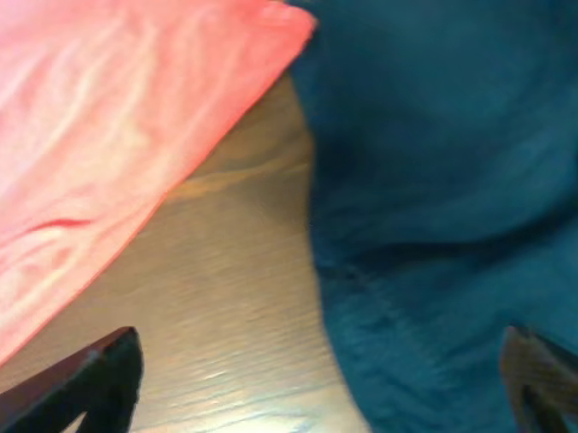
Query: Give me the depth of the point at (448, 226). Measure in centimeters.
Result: Approx. 27.4 cm.
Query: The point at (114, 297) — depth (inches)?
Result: Approx. 11.9 in.
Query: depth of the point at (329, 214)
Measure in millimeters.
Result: Approx. 296 mm.
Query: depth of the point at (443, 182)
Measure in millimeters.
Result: Approx. 285 mm.
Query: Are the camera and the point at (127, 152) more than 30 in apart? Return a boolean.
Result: False
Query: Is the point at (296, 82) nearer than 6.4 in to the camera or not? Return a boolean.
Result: False
